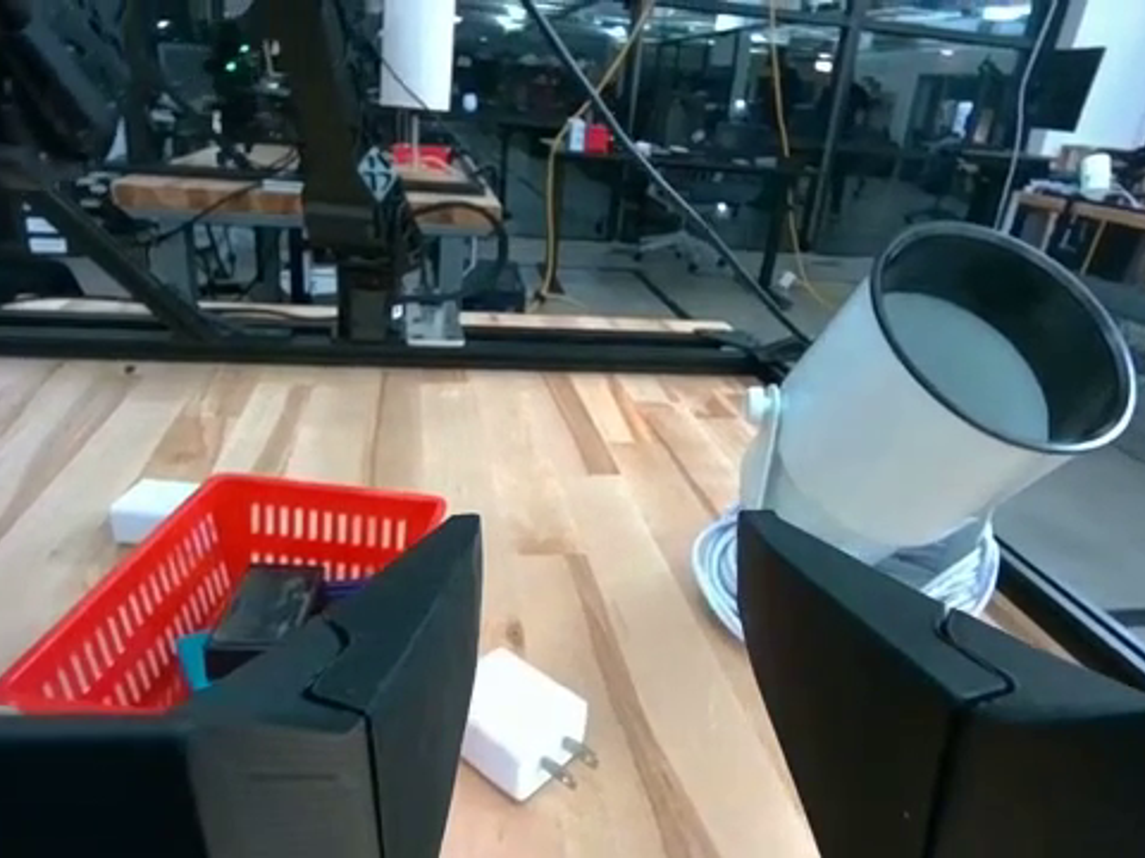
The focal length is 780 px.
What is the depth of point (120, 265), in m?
0.619
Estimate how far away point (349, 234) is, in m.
0.609
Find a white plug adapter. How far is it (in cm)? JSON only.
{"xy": [525, 723], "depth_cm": 28.3}
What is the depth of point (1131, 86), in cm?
353.1
